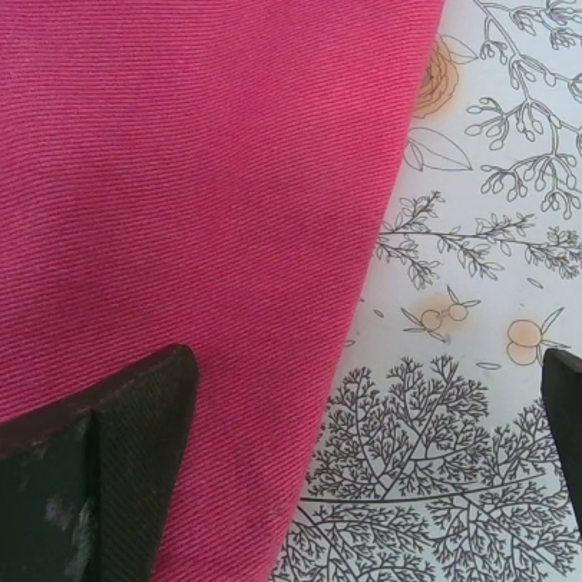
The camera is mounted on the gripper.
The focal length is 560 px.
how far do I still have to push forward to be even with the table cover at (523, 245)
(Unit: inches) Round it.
2

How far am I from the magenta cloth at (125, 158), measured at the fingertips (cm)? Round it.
8

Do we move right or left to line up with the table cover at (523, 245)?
right

